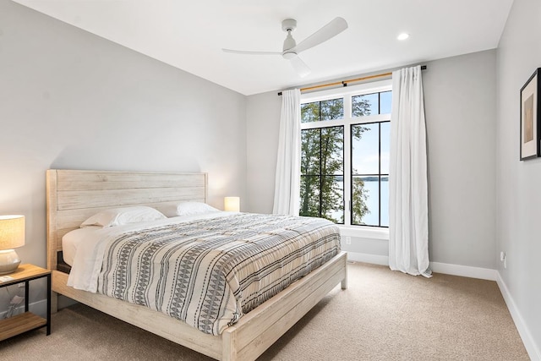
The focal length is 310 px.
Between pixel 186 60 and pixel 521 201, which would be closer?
pixel 521 201

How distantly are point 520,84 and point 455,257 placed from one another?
220cm

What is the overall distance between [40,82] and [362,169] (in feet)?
12.9

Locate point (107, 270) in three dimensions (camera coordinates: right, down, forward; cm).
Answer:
(-119, 65, 223)

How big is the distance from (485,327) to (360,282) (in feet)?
4.16

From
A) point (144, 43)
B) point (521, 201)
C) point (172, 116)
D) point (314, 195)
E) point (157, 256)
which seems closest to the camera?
point (157, 256)

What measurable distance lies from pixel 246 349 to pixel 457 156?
340 centimetres

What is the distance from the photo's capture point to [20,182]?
2619 mm

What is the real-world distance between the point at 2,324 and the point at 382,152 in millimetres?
4432

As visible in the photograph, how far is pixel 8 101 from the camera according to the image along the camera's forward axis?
256 centimetres

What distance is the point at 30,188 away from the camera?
2670 millimetres

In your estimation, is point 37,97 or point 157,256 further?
point 37,97

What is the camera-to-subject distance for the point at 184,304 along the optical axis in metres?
1.80

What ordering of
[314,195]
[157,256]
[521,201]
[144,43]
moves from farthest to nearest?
[314,195], [144,43], [521,201], [157,256]

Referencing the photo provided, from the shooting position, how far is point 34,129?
8.89 ft

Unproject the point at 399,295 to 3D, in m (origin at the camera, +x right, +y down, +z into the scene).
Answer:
(1.33, 1.19, 3.16)

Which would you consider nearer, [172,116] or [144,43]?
[144,43]

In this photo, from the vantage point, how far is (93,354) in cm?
211

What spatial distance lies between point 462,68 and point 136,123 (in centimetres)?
397

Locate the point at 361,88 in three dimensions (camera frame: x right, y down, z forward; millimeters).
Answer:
(1295, -1313, 4355)

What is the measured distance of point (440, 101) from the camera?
384cm

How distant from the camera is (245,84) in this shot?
4.86m

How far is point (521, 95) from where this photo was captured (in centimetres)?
231
